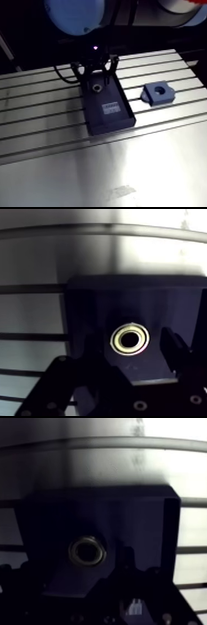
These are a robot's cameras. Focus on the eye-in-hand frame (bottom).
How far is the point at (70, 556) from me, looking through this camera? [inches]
7.2 in
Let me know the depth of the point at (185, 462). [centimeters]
15.7 cm
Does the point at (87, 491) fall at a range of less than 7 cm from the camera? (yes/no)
no
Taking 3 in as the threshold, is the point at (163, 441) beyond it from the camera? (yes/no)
yes
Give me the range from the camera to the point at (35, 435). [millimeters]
158 mm
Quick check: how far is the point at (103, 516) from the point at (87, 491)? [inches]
1.1 in
